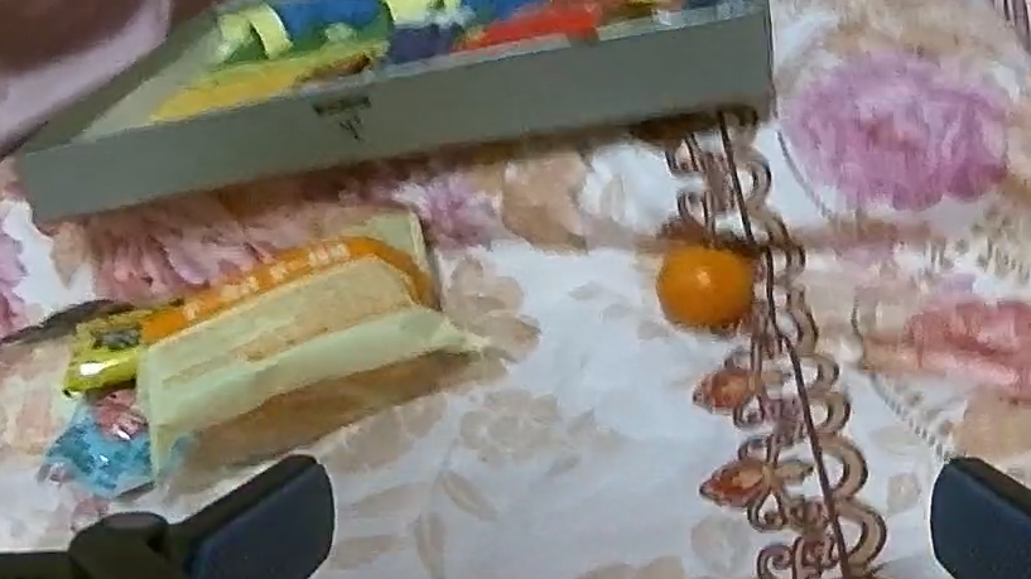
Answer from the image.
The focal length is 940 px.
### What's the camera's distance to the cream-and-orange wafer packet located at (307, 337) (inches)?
12.4 in

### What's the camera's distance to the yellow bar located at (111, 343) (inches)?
13.7 in

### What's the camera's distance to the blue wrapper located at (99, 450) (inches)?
12.8 in

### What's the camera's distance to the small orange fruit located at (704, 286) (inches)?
13.7 in

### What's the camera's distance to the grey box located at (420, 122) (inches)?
14.1 in

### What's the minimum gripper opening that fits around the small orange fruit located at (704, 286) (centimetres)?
3.7 cm

